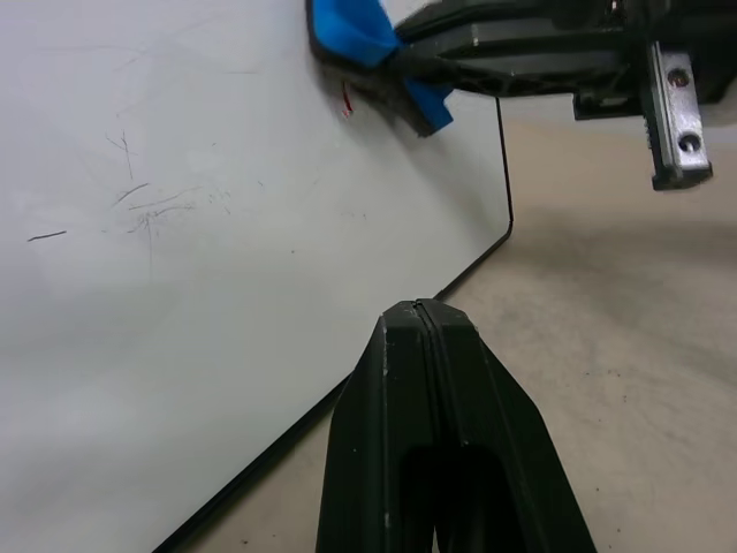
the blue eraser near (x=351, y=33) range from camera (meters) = 0.142
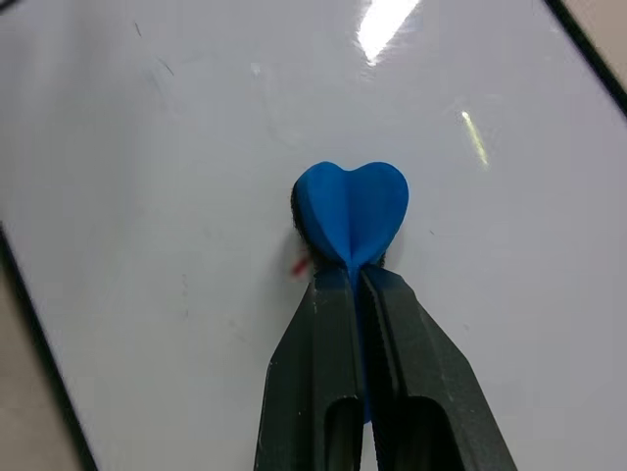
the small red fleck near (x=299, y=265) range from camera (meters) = 0.127
